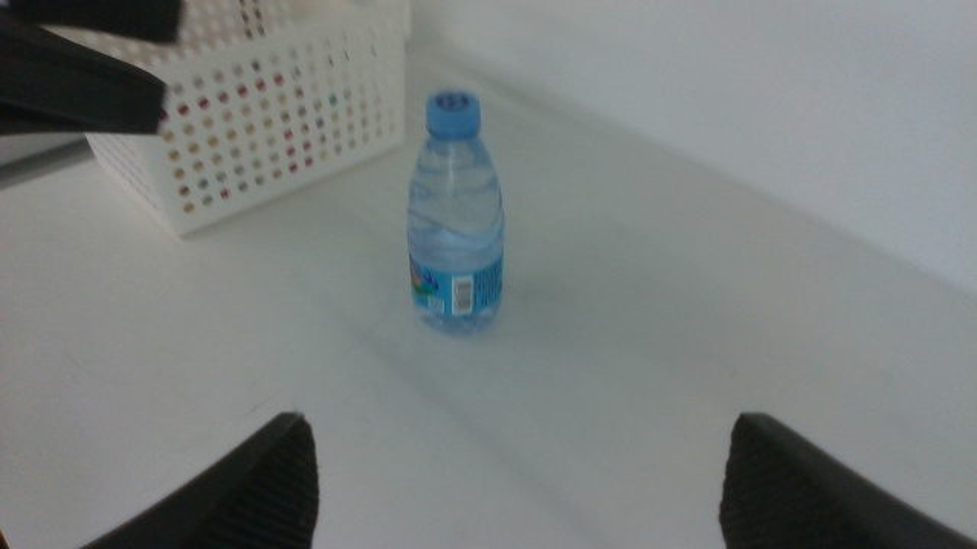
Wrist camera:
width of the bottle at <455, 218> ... 6.0 cm
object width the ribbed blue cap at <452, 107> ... 3.0 cm
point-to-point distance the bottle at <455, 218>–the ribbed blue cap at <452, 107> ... 6.8 cm
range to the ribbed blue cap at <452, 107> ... 39.2 cm
